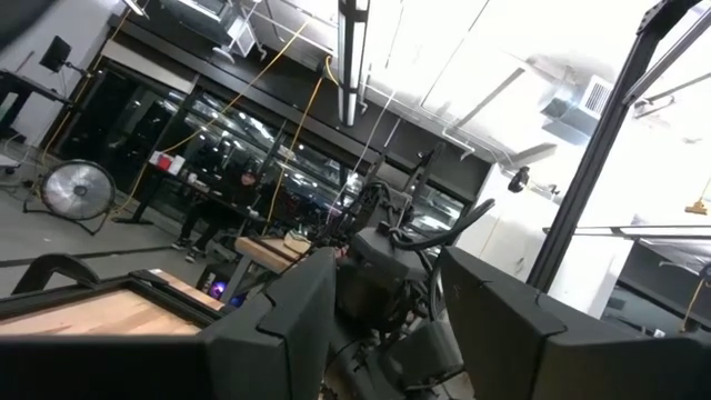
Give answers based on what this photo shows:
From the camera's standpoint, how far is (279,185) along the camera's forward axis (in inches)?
191.65

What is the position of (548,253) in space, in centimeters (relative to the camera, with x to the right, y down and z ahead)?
(39.3, 10.4, 73.9)

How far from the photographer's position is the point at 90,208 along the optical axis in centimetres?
349.1

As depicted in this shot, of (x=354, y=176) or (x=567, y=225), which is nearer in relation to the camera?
(x=567, y=225)

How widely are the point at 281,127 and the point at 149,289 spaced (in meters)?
4.379

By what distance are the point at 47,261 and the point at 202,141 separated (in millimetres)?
4608

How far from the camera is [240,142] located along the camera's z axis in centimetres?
491.2

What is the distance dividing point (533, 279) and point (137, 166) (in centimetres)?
526.3

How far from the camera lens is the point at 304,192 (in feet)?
16.007

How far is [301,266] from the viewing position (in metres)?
0.089

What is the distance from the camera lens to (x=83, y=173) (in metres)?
3.460

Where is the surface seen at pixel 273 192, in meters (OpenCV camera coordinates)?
(-1.132, -0.144, 4.851)

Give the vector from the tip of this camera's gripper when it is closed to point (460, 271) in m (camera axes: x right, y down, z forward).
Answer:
(0.015, -0.002, -0.020)

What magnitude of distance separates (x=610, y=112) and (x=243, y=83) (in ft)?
16.285

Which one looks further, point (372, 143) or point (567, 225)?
point (372, 143)

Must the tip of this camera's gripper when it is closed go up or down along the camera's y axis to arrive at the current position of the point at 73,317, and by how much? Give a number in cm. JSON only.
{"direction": "down", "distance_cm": 17.0}

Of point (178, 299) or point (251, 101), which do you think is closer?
point (178, 299)

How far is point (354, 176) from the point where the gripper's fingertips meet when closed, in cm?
482.8

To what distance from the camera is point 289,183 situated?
488.1cm

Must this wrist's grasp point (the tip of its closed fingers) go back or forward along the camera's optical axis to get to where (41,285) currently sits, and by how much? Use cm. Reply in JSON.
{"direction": "forward", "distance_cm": 52.7}

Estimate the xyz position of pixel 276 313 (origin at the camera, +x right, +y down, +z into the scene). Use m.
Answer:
(-0.015, 0.020, 0.066)

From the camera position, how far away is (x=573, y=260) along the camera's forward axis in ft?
14.530

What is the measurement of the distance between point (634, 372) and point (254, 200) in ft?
16.333

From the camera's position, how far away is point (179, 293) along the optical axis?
34.50 inches

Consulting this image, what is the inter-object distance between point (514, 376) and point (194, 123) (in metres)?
5.456
